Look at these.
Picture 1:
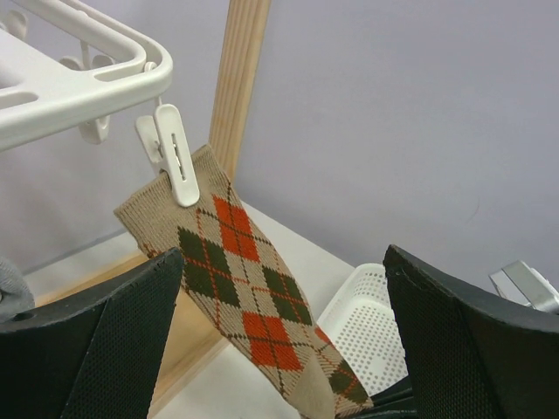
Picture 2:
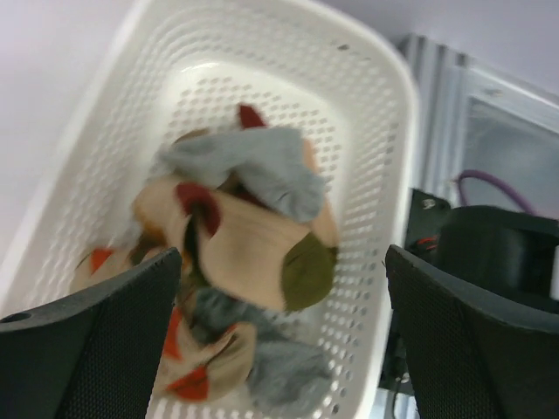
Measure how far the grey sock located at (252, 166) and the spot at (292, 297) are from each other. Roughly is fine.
11 cm.
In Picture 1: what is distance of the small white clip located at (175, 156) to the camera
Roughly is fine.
18 cm.
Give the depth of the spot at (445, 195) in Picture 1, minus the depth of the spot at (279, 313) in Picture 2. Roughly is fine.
43 cm.
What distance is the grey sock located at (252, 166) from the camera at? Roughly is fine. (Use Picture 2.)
26 cm.
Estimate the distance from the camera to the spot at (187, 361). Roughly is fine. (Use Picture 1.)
47 cm.
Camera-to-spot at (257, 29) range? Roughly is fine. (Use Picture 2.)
31 cm.
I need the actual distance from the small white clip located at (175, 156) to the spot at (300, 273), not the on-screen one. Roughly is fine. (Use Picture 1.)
62 cm.
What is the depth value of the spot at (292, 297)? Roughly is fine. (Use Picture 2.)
28 cm.
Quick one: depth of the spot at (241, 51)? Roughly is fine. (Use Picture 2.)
34 cm.
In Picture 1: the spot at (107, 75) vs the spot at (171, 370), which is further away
The spot at (171, 370).
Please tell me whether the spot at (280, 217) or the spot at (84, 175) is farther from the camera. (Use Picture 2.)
The spot at (280, 217).
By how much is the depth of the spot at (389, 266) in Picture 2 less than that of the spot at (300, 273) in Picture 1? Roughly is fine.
62 cm.
